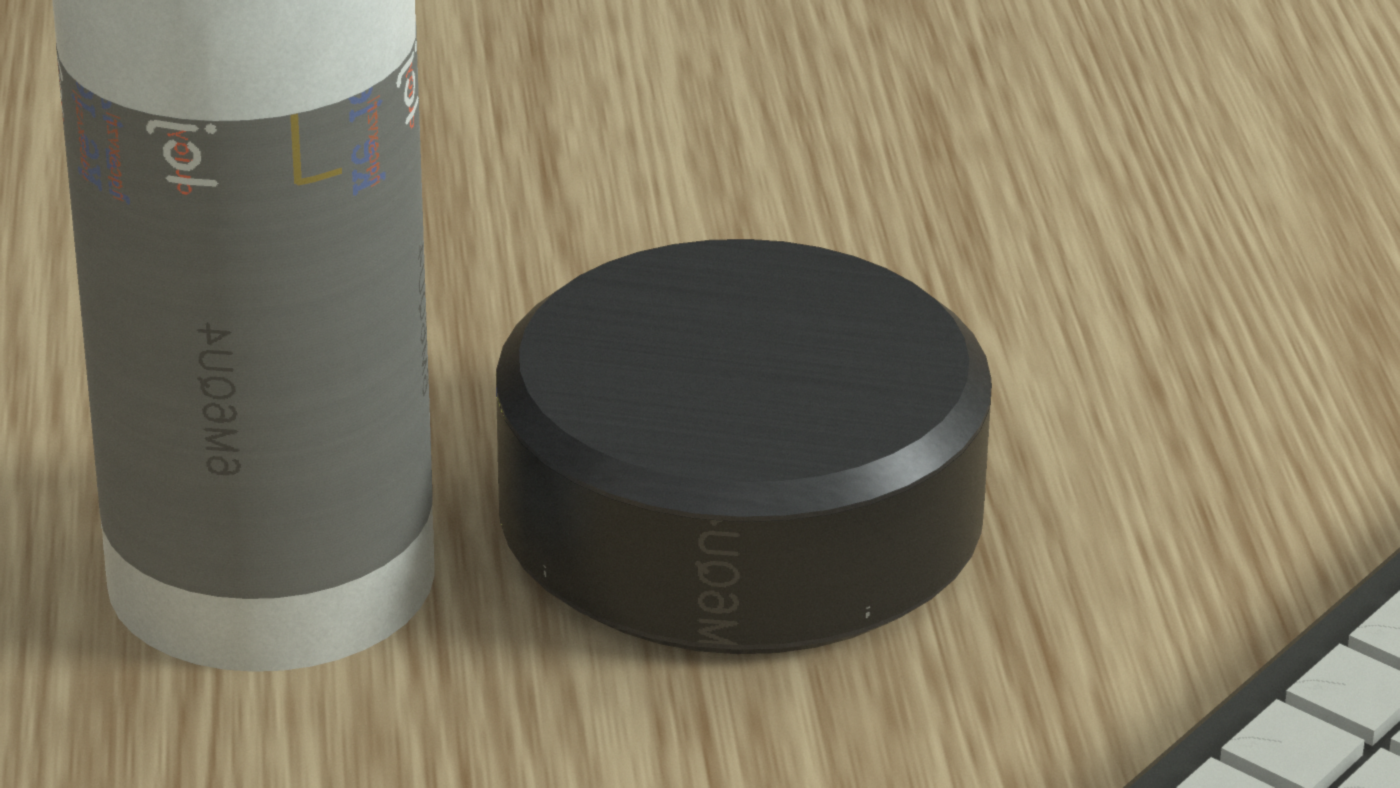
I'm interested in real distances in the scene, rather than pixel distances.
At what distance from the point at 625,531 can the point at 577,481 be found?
11mm

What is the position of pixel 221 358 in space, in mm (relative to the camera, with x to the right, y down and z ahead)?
(-75, -6, 594)

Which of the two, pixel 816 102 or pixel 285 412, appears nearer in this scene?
pixel 285 412

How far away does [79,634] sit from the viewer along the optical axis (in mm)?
636

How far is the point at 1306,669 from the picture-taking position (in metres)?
0.609

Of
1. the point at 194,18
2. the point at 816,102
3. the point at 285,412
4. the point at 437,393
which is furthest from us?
the point at 816,102

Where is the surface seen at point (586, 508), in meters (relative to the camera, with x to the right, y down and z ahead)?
(-0.019, 0.019, 0.623)

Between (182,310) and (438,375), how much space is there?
0.118 meters

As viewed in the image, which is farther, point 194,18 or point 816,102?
point 816,102

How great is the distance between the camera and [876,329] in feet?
2.144

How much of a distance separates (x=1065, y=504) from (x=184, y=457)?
16.1 centimetres

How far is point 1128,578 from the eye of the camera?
25.70 inches

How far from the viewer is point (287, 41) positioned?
56.6 centimetres

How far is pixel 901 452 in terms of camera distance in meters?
0.623

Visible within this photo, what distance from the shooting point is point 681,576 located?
2.039ft

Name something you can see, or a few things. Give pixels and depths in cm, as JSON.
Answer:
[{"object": "can", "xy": [742, 445], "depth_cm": 62.3}]

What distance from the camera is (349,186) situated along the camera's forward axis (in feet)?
1.921
